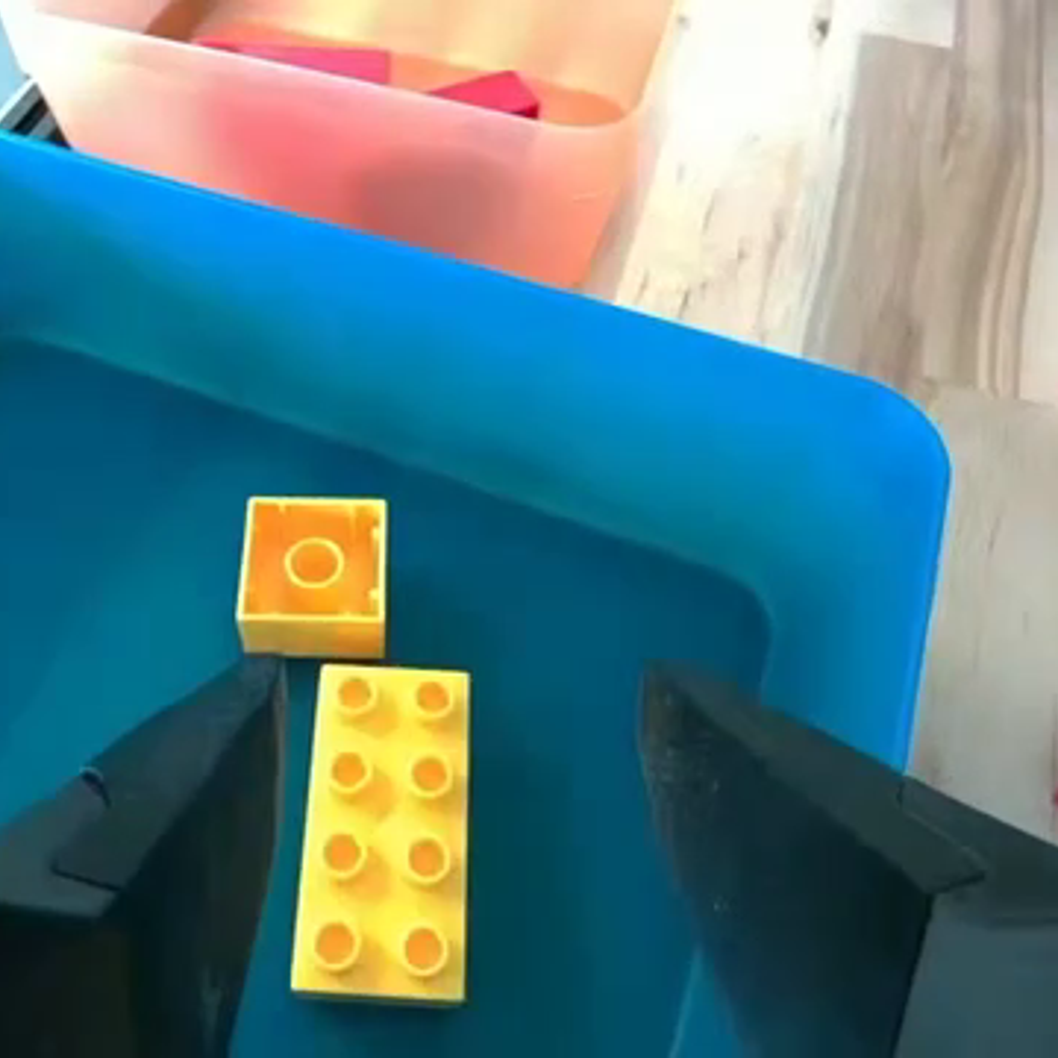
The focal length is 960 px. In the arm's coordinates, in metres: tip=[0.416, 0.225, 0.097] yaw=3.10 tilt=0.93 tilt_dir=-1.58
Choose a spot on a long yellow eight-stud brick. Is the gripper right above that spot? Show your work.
Long yellow eight-stud brick: at (386, 830)
Going straight down, the gripper lands at: (463, 884)
Offset right in the image ~ -0.014 m
Offset up in the image ~ 0.010 m
Image right, in the arm's axes = (cos(yaw), sin(yaw)) = (cos(3.10), sin(3.10)) = (-0.999, 0.042)
Image up, in the arm's axes = (-sin(yaw), cos(yaw)) = (-0.042, -0.999)
Move = offset right * image right + offset up * image up = -0.014 * (-0.999, 0.042) + 0.010 * (-0.042, -0.999) = (0.014, -0.011) m
Goal = tip + move = (0.416, 0.225) + (0.014, -0.011) = (0.430, 0.214) m
Distance to move = sqrt(0.014**2 + (-0.011)**2) = 0.018 m
Lined up (within 0.02 m)? 0.018 < 0.02, so yes
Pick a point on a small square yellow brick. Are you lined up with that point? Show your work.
Small square yellow brick: at (315, 574)
Going straight down, the gripper lands at: (463, 884)
Offset right in the image ~ -0.031 m
Offset up in the image ~ 0.069 m
Image right, in the arm's axes = (cos(yaw), sin(yaw)) = (cos(3.10), sin(3.10)) = (-0.999, 0.042)
Image up, in the arm's axes = (-sin(yaw), cos(yaw)) = (-0.042, -0.999)
Move = offset right * image right + offset up * image up = -0.031 * (-0.999, 0.042) + 0.069 * (-0.042, -0.999) = (0.028, -0.070) m
Goal = tip + move = (0.416, 0.225) + (0.028, -0.070) = (0.444, 0.155) m
Distance to move = sqrt(0.028**2 + (-0.070)**2) = 0.075 m
Lined up (within 0.02 m)? 0.075 >= 0.02, so no
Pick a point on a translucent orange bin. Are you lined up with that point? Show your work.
Translucent orange bin: at (324, 133)
Going straight down, the gripper lands at: (463, 884)
Offset right in the image ~ -0.031 m
Offset up in the image ~ 0.183 m
Image right, in the arm's axes = (cos(yaw), sin(yaw)) = (cos(3.10), sin(3.10)) = (-0.999, 0.042)
Image up, in the arm's axes = (-sin(yaw), cos(yaw)) = (-0.042, -0.999)
Move = offset right * image right + offset up * image up = -0.031 * (-0.999, 0.042) + 0.183 * (-0.042, -0.999) = (0.023, -0.184) m
Goal = tip + move = (0.416, 0.225) + (0.023, -0.184) = (0.439, 0.041) m
Distance to move = sqrt(0.023**2 + (-0.184)**2) = 0.185 m
Lined up (within 0.02 m)? 0.185 >= 0.02, so no
